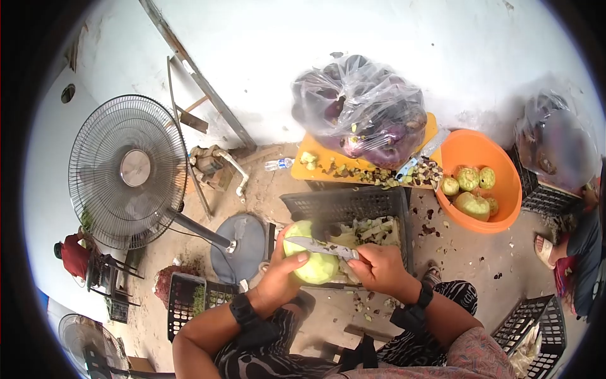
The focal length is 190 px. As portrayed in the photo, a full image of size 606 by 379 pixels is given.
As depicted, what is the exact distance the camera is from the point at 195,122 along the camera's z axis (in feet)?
3.28

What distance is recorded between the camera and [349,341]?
67.1 centimetres

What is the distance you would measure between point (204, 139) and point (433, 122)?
171.1cm

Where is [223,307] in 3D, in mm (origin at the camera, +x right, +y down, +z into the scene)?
(-154, 170, 247)

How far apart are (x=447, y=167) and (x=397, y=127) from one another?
587 millimetres

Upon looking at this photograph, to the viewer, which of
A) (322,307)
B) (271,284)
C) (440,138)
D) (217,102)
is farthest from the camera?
(217,102)

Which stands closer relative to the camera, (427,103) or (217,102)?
(427,103)

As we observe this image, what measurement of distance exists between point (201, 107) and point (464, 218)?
1.66 m

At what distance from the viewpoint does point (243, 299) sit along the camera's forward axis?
25.5 centimetres

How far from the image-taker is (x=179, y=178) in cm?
51.8

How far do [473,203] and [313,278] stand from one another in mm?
747

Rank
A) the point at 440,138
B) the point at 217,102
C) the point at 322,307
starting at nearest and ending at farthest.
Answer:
1. the point at 440,138
2. the point at 322,307
3. the point at 217,102

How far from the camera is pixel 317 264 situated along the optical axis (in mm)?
261

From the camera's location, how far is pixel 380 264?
27.2 cm

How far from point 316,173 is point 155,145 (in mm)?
593

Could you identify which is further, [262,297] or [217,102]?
[217,102]

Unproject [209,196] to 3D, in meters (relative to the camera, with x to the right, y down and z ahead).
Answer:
(-0.851, -0.035, 1.321)

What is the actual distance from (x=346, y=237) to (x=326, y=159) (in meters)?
0.35

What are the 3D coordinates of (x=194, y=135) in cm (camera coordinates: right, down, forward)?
(-112.7, -58.3, 139.9)

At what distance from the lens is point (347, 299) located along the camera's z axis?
29.71 inches

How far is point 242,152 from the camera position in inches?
56.83

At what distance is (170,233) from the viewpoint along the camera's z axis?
125.0cm
